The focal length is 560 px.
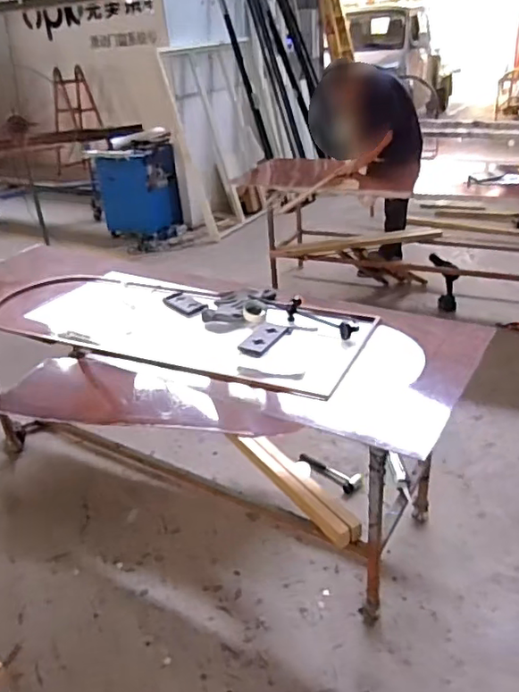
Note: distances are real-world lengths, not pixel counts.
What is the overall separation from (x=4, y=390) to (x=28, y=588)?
37.81 inches

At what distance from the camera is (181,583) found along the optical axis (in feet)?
6.498

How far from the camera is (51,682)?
1.734 m

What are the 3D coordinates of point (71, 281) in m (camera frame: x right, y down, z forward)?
(-0.780, -0.266, 2.338)

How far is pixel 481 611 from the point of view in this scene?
1.795 meters

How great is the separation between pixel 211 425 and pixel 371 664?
3.311 ft

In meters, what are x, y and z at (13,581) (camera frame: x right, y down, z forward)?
(-0.882, 0.848, 2.041)

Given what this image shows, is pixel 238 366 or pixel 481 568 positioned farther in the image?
pixel 481 568

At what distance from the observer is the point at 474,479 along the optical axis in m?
2.334

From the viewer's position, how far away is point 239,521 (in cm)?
221.3

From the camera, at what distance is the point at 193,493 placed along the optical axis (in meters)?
2.352

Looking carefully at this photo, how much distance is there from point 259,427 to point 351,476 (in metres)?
0.518

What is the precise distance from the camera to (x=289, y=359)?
5.626 feet

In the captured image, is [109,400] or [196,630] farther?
[109,400]

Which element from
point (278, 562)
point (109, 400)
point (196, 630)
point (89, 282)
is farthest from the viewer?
point (109, 400)

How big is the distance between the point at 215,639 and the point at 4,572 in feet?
2.801

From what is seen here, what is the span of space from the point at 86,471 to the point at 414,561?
56.42 inches

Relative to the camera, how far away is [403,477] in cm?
186.2

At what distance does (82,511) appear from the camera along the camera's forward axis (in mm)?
2349

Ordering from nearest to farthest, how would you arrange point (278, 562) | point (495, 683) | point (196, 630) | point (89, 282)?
point (495, 683), point (196, 630), point (278, 562), point (89, 282)

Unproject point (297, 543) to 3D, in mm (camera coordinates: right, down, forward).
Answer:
(143, 738, 2115)

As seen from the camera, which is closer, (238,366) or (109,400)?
(238,366)

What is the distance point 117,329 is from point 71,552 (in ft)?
2.915
